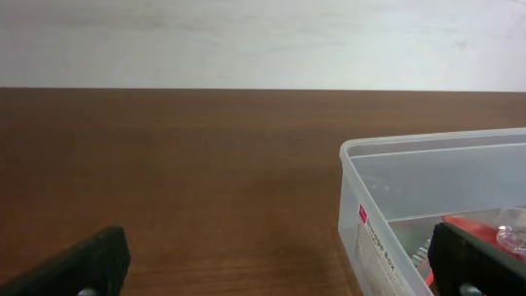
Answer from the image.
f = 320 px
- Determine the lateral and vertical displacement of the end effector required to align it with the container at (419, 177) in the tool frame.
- Right 0.136 meters and down 0.108 meters.
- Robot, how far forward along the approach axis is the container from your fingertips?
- 0.189 meters.
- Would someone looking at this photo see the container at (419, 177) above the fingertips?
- Yes.
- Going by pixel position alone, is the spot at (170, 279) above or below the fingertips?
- Below.
